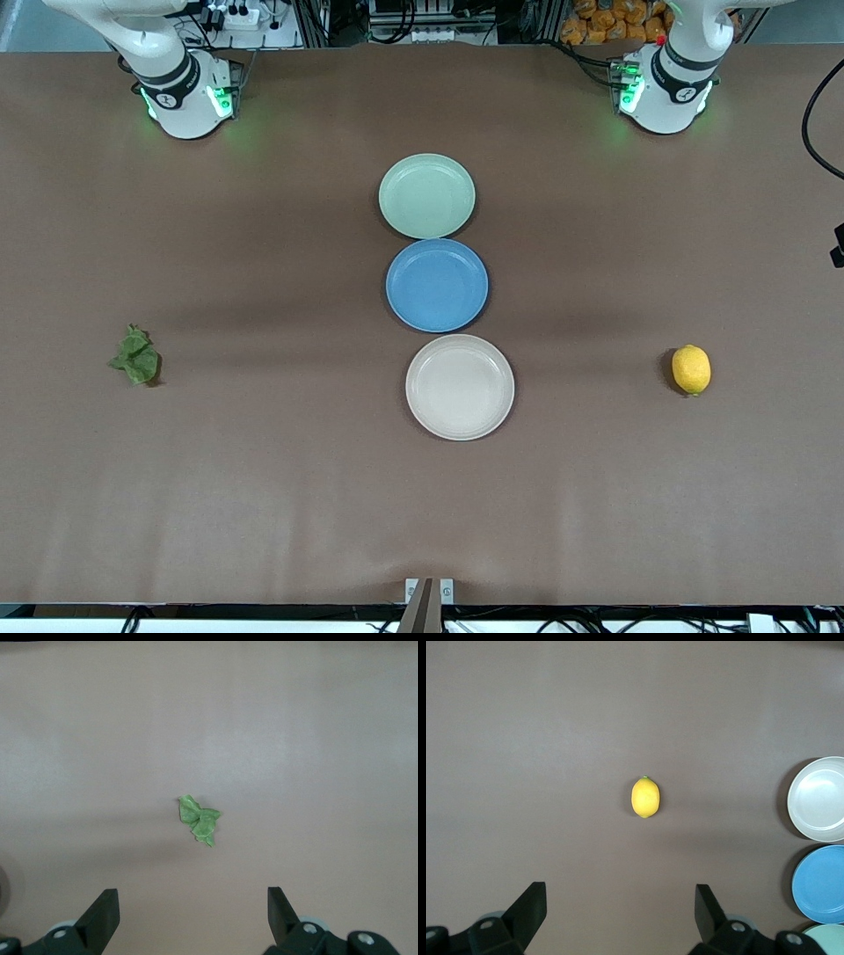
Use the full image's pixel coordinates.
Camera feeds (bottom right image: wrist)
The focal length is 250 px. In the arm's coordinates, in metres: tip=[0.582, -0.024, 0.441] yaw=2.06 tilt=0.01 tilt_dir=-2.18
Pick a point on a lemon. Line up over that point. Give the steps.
Lemon: at (646, 797)
Where the gripper would land: (634, 812)
Gap right in the picture ≈ 0.029 m
Gap up in the picture ≈ 0.039 m
Picture right, in the arm's axes = (cos(yaw), sin(yaw)) = (cos(2.06), sin(2.06)) = (-0.470, 0.883)
Picture up, in the arm's axes = (-sin(yaw), cos(yaw)) = (-0.883, -0.470)
Move = gap right × picture right + gap up × picture up = 0.029 × (-0.470, 0.883) + 0.039 × (-0.883, -0.470) = (-0.048, 0.007) m
New position = tip + move = (0.582, -0.024) + (-0.048, 0.007) = (0.534, -0.017) m
Length of the move = √((-0.048)² + 0.007²) = 0.049 m
Lined up before the move (within 0.02 m)? 0.049 ≥ 0.02, so no
